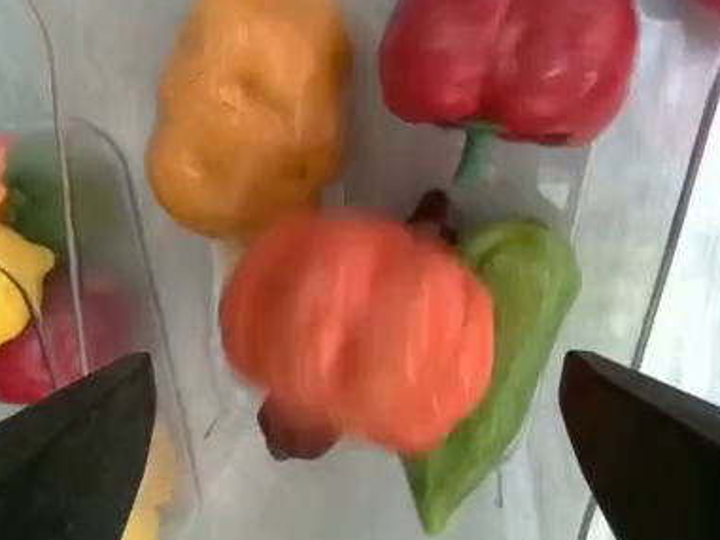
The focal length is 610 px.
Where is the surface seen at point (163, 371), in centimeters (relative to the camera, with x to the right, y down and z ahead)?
(-9.9, 5.1, 30.2)

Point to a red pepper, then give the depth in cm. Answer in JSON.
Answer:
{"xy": [507, 29], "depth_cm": 16.1}

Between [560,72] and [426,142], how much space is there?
0.082 meters

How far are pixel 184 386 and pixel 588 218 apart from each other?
0.200 meters

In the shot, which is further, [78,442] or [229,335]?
[229,335]

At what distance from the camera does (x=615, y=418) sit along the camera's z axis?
94mm

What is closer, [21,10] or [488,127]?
[488,127]

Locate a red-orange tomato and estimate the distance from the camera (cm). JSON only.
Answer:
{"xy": [354, 327], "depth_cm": 16.5}

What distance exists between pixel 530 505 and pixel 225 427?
0.485 ft

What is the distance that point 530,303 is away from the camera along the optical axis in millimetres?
205

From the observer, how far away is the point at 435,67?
16.6 cm

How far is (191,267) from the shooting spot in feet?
0.915

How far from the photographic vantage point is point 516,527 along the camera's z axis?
0.290 m

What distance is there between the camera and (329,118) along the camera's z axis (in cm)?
19.8

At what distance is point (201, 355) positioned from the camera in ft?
0.967

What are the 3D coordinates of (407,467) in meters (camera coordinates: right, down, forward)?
(0.018, 0.079, 0.249)

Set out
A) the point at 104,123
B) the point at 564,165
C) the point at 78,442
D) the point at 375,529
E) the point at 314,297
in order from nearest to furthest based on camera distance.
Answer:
the point at 78,442
the point at 314,297
the point at 564,165
the point at 104,123
the point at 375,529

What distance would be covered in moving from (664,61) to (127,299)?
242mm

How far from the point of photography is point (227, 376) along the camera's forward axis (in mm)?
295

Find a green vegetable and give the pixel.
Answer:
(499, 378)
